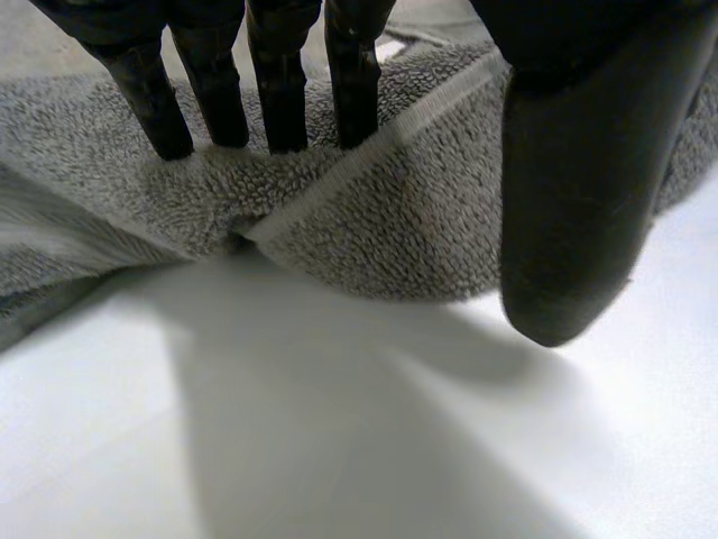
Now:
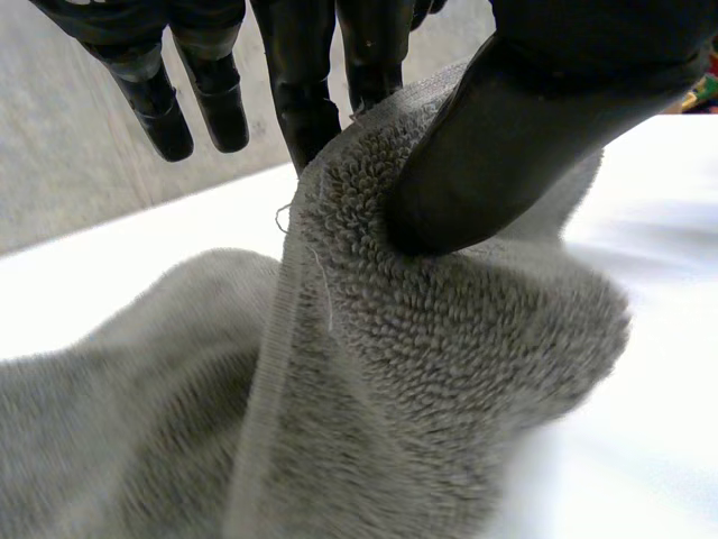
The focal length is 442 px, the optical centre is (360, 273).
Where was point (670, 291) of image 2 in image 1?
out of view
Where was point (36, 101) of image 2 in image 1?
out of view
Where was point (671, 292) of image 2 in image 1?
out of view
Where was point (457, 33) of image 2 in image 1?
out of view
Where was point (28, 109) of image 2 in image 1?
out of view
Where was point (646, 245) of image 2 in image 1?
out of view
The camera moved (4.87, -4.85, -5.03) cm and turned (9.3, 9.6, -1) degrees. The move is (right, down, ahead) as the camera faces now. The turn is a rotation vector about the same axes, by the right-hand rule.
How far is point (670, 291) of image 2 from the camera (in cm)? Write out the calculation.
Same point in image 1: out of view, so can't triangulate
Estimated depth ≈ 28.0 cm
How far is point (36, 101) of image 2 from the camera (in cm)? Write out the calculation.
Same point in image 1: out of view, so can't triangulate
Estimated depth ≈ 55.8 cm
